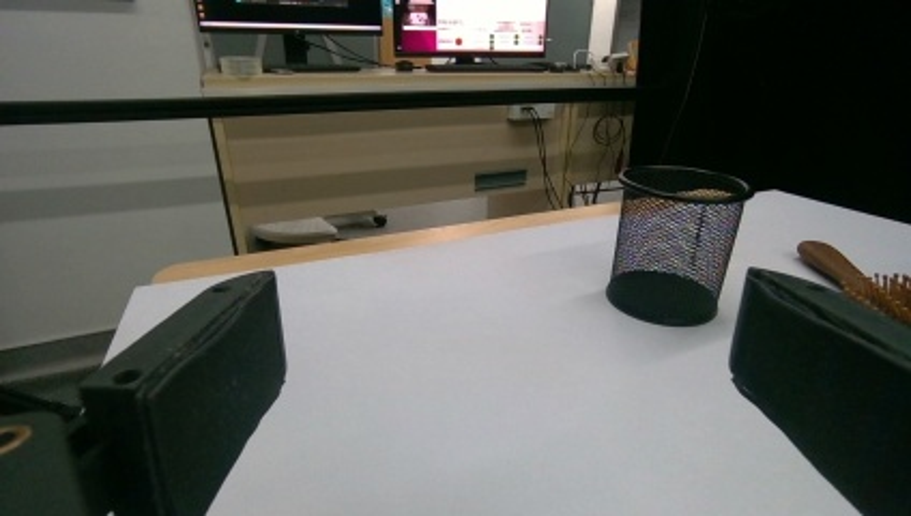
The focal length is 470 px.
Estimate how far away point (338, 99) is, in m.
1.077
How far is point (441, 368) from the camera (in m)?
0.287
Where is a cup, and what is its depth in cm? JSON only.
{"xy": [682, 209], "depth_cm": 30.1}
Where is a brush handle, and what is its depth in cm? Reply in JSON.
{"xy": [821, 254], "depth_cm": 41.8}
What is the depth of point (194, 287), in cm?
38.7
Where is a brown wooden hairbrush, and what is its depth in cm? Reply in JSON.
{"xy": [881, 291], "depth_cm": 34.1}
